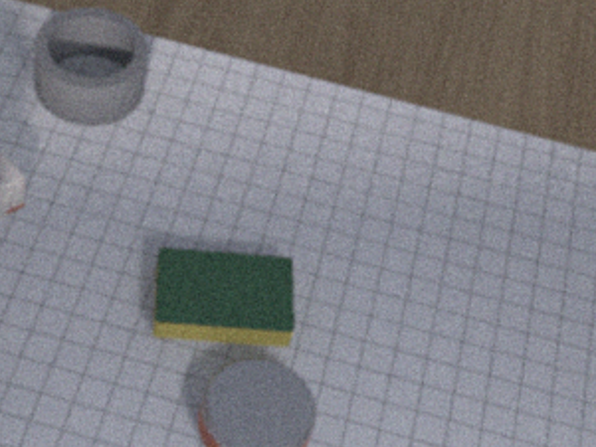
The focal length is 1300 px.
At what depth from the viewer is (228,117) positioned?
116.3 cm

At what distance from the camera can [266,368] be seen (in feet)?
3.16

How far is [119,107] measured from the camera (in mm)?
1126

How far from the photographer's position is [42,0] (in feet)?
7.63

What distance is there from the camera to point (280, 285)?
3.356 ft

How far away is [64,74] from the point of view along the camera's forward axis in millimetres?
1098

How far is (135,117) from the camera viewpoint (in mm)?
1145

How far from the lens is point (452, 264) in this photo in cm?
110.1
